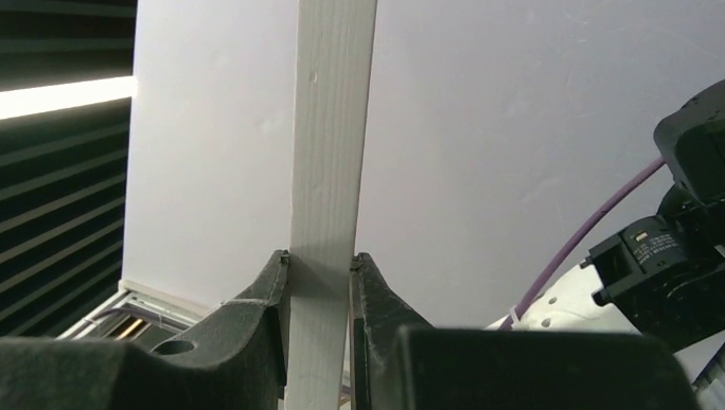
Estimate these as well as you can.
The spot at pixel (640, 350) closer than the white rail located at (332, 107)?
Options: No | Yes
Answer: Yes
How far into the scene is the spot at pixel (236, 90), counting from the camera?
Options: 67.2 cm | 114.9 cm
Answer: 67.2 cm
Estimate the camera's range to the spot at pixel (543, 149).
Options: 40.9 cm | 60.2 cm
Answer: 60.2 cm
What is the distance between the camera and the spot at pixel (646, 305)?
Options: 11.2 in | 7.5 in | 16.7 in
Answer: 11.2 in
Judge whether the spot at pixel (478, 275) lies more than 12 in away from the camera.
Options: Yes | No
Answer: Yes
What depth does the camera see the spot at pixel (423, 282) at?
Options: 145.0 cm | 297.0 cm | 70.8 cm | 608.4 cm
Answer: 70.8 cm
